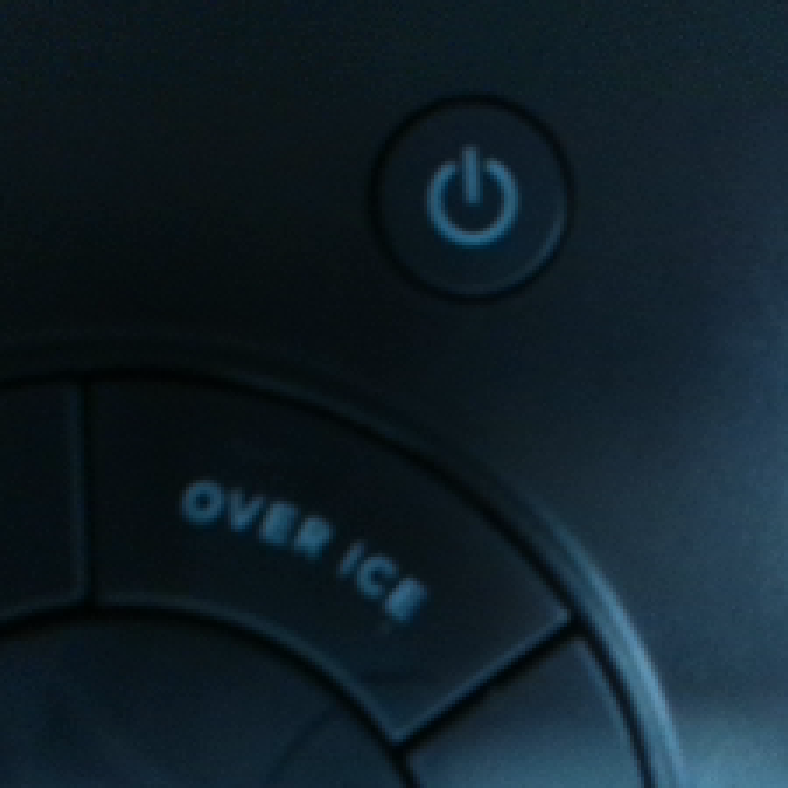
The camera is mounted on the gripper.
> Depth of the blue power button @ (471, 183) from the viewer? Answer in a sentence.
The camera sees the blue power button @ (471, 183) at a depth of 0.065 m.
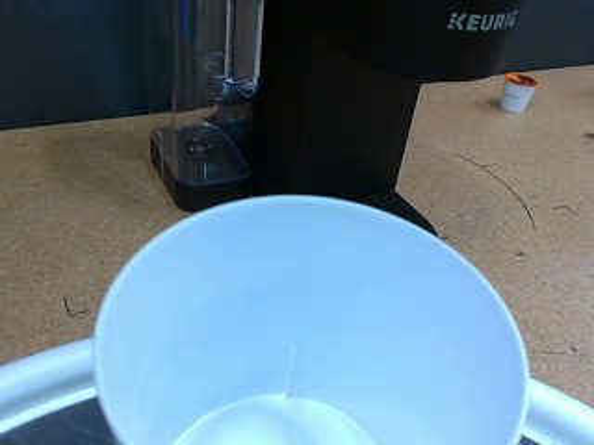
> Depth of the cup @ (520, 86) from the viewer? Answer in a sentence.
The camera sees the cup @ (520, 86) at a depth of 0.803 m.
